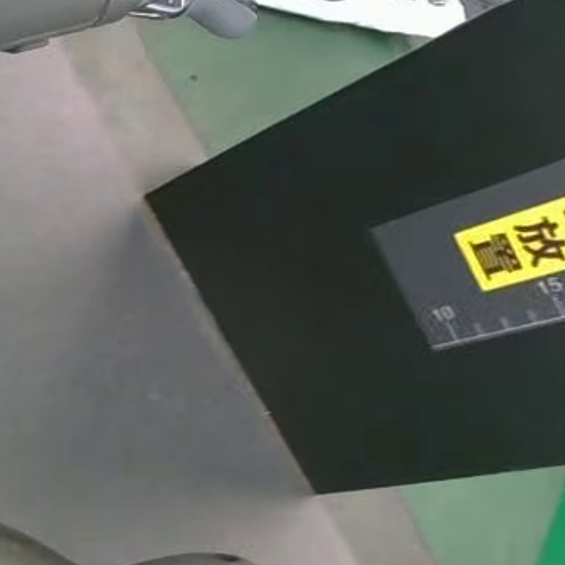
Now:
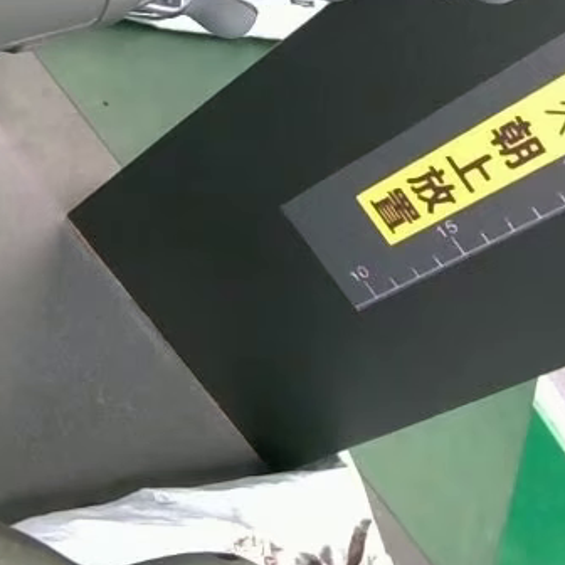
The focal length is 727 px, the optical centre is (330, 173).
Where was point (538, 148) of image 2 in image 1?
out of view
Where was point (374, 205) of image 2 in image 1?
[472, 247]
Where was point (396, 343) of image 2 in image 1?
[470, 392]
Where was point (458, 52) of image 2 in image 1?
out of view
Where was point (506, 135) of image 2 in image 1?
out of view
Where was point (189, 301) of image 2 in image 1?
[256, 306]
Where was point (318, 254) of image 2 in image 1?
[402, 285]
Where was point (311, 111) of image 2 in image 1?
[421, 136]
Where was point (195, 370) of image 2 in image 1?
[251, 375]
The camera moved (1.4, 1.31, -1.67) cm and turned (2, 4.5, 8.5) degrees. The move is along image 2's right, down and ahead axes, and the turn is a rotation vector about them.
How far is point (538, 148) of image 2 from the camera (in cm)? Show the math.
In image 1: out of view, so can't triangulate
Depth: about 19.8 cm
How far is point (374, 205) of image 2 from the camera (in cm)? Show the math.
In image 1: (472, 247)
Lens distortion: small
With the camera's turn undone = (472, 247) rotated by (-2, -4.5, -8.5) degrees = (425, 254)
Disparity in x = 425 - 374 = 51 px
Pixels from centre = 425 - 330 = 95 px
Depth = (focal length * move right - pixels from centre * move ahead) / disparity = (727 * 1.4 - 95 * (-1.67)) / 51 = (1017.8 - (-158.65)) / 51 = 1176.45 / 51 = 23.1 cm
